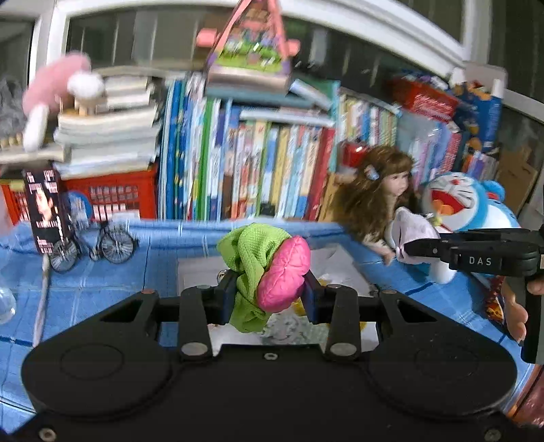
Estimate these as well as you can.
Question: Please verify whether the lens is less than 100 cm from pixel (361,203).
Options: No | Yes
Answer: Yes

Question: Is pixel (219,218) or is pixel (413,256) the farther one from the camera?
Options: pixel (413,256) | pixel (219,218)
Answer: pixel (219,218)

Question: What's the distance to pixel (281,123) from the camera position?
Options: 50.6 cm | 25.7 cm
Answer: 50.6 cm

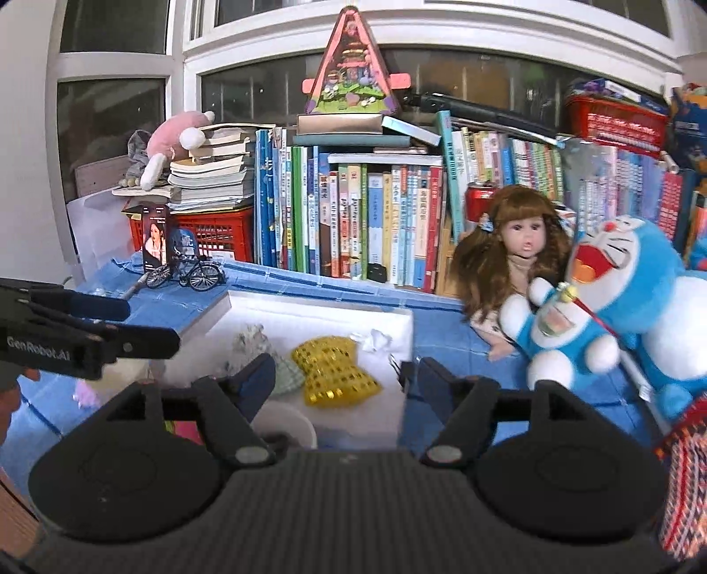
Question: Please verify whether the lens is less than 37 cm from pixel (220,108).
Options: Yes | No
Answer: No

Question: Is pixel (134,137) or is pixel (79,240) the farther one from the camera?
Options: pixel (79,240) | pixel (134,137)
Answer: pixel (134,137)

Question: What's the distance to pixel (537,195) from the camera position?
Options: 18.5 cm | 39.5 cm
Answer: 39.5 cm

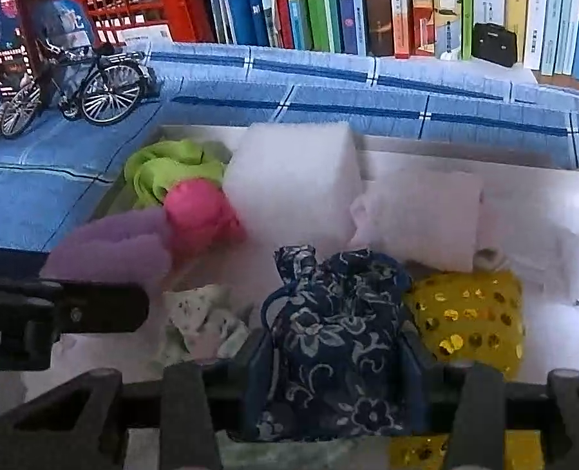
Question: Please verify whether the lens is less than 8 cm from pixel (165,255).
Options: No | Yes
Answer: No

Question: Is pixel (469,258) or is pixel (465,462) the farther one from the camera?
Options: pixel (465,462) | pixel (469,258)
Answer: pixel (469,258)

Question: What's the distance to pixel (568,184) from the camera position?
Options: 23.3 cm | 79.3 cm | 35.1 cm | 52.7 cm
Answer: 23.3 cm

